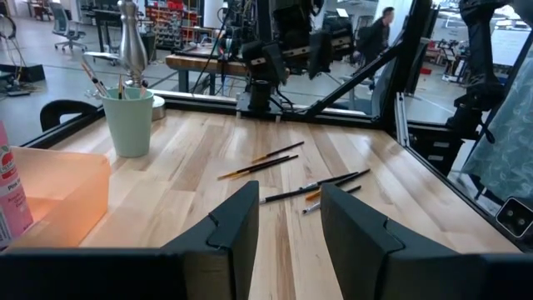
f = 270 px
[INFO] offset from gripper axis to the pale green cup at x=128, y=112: 23.8 cm left, 3.1 cm down.
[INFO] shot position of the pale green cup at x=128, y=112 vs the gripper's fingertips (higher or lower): Higher.
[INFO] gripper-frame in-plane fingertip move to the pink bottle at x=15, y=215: 25.7 cm left, 9.0 cm down.
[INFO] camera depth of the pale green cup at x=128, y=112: 43.6 cm.
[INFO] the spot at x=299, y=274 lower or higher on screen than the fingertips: Lower.
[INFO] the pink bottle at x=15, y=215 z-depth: 26.0 cm.
